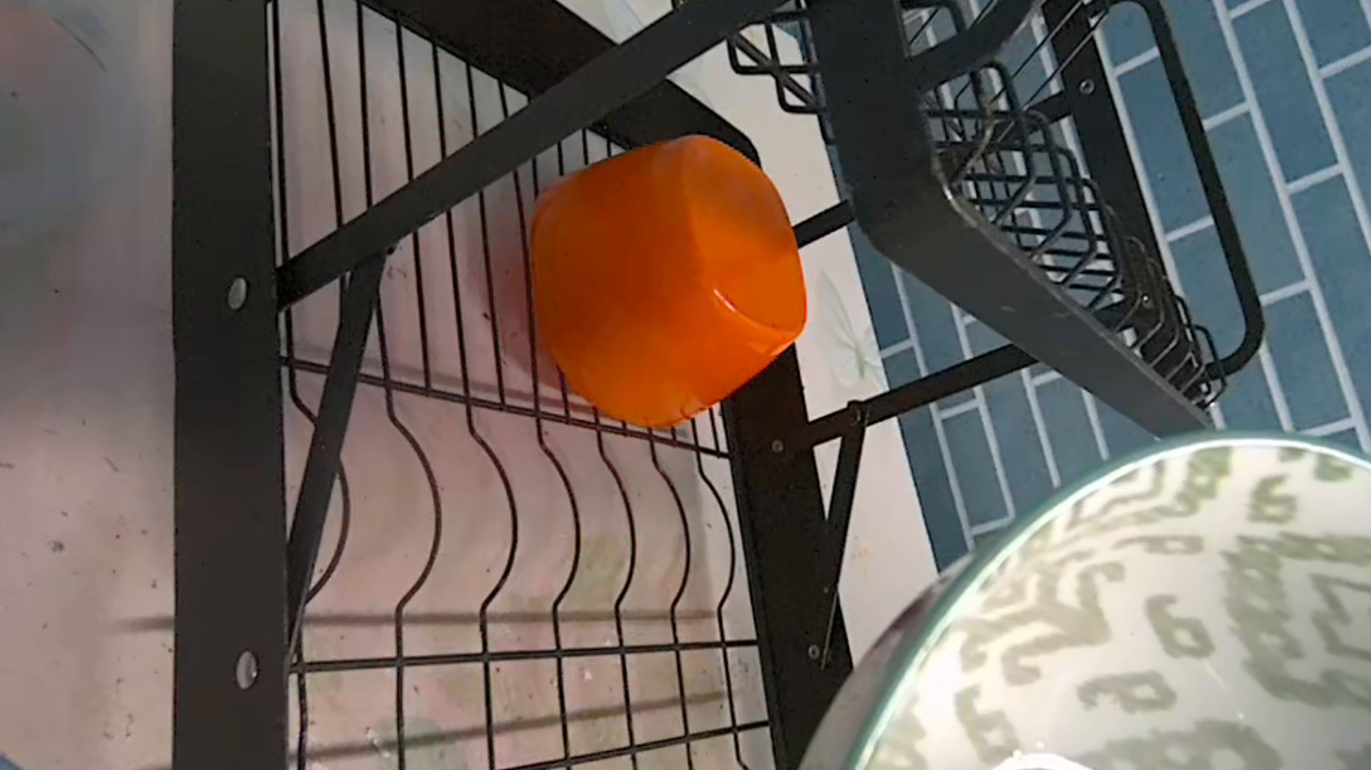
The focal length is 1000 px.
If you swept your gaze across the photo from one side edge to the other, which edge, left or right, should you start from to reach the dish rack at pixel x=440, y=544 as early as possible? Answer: Left.
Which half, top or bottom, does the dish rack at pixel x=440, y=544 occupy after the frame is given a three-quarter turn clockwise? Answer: Bottom.
